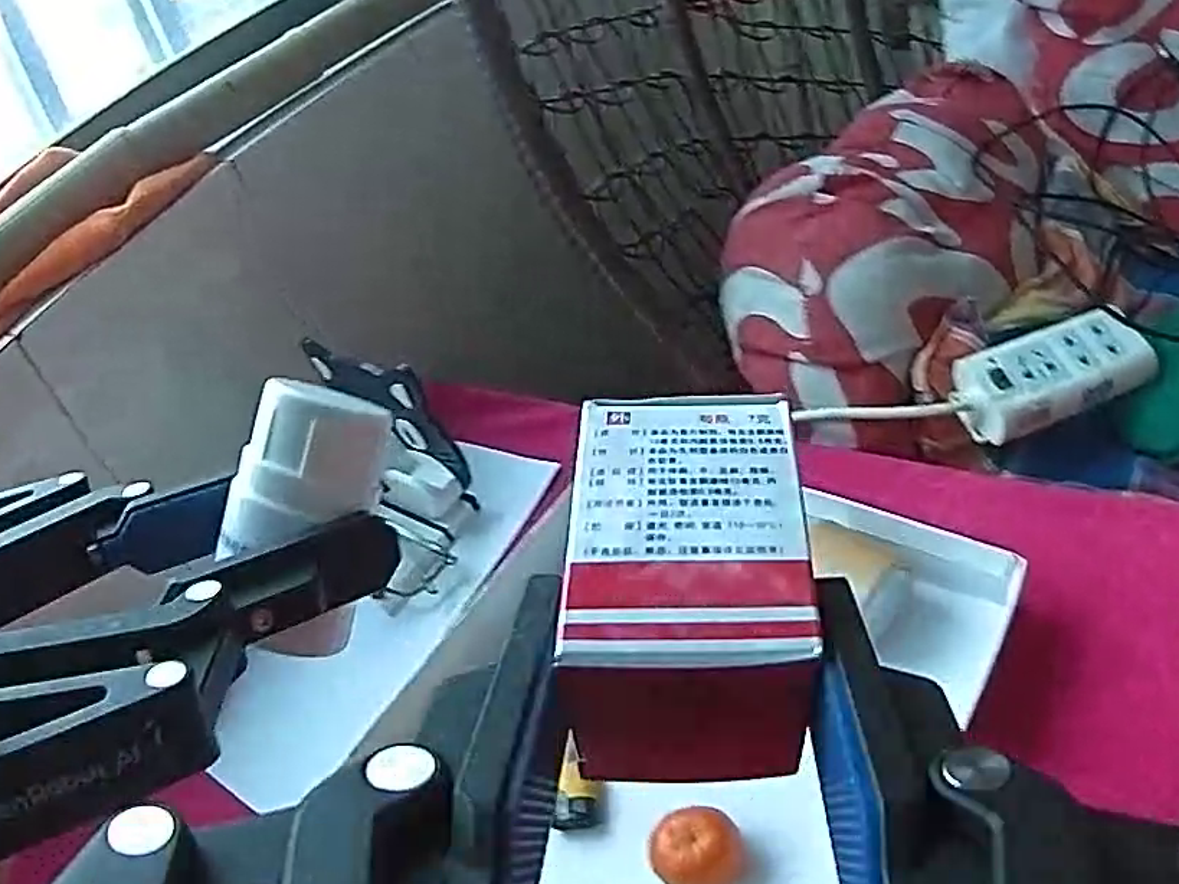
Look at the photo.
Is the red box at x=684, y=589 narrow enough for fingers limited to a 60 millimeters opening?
yes
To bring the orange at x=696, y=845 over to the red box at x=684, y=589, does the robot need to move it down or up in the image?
up
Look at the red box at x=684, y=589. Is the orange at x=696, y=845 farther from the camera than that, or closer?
farther
